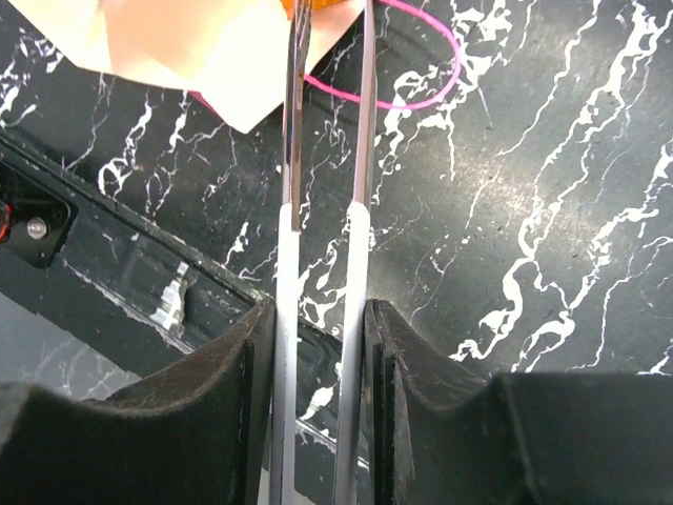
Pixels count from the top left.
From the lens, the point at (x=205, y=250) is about 396 mm away.
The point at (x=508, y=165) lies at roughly 345 mm from the camera.
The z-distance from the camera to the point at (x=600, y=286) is 336 mm.
